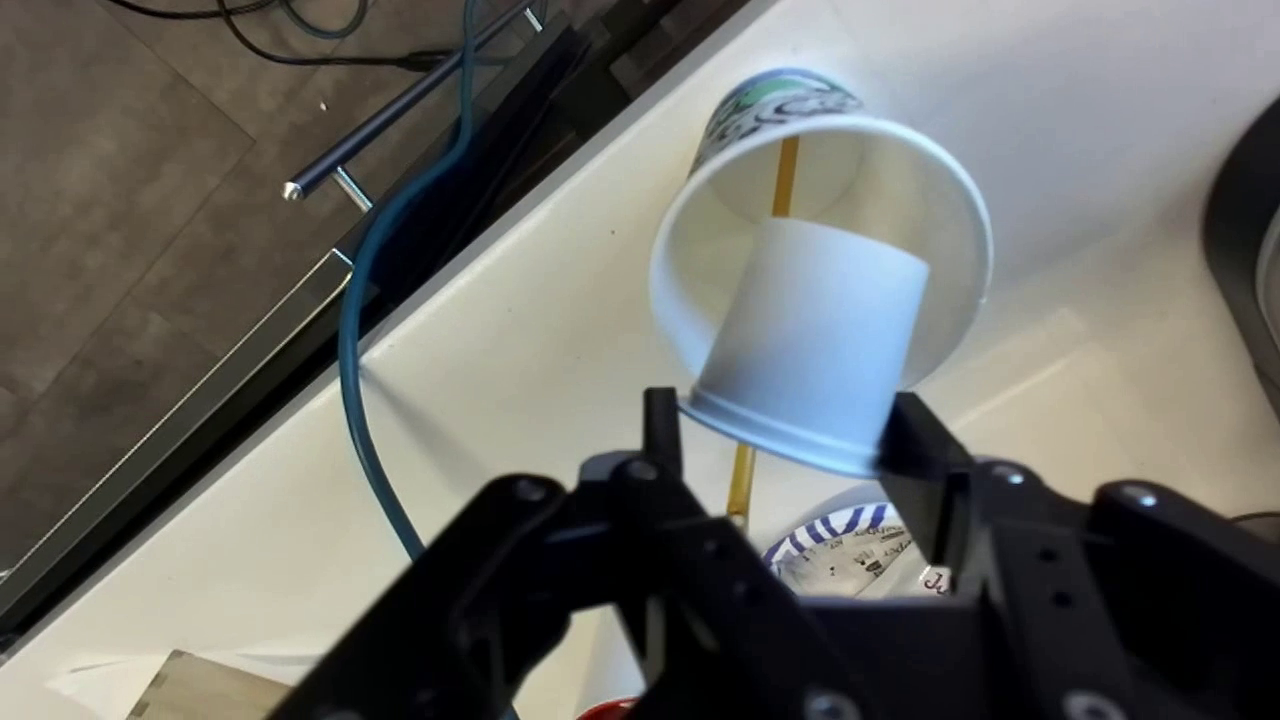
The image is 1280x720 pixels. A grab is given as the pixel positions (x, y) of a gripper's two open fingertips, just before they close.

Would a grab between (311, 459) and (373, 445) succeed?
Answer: No

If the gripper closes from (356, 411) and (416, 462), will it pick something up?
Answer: No

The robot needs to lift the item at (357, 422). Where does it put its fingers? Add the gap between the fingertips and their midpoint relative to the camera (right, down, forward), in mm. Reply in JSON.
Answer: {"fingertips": [[338, 405], [390, 388]], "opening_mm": 32, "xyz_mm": [-139, 17, 363]}

